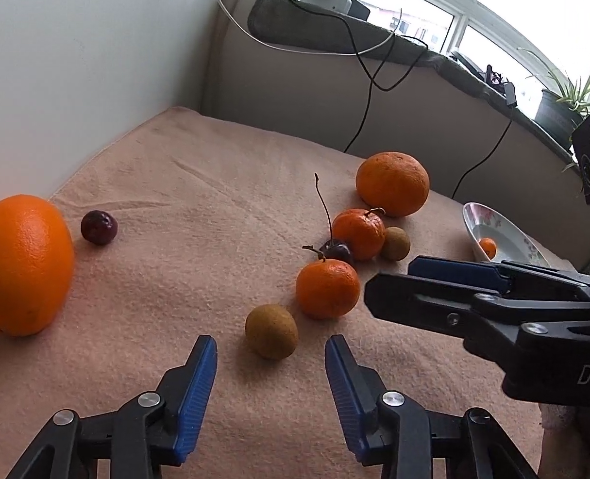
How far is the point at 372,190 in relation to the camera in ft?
0.877

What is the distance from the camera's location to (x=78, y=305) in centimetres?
12.4

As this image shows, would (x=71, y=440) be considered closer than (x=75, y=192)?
Yes

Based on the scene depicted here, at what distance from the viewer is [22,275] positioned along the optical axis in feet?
0.280

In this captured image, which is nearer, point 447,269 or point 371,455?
point 371,455

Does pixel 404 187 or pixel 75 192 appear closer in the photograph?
pixel 75 192

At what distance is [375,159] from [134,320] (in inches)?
9.51

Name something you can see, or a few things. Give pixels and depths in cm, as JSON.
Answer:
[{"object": "peach towel", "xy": [161, 254], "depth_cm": 16.8}, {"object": "brown longan", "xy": [271, 332], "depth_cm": 13.0}, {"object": "windowsill", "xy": [375, 36], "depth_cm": 38.3}]

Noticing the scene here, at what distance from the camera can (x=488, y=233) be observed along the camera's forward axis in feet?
1.031

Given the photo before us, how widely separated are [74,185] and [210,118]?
0.206 m

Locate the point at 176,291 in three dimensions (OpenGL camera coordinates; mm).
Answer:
(-64, -27, -150)

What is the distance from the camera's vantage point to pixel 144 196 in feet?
0.664

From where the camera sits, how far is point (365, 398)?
0.245 ft

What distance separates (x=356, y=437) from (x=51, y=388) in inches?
4.99

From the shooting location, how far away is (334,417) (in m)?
0.122

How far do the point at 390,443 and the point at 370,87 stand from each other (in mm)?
487

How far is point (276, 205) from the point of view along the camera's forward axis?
0.794 ft

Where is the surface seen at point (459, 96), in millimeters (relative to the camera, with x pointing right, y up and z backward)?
(289, 254, -423)
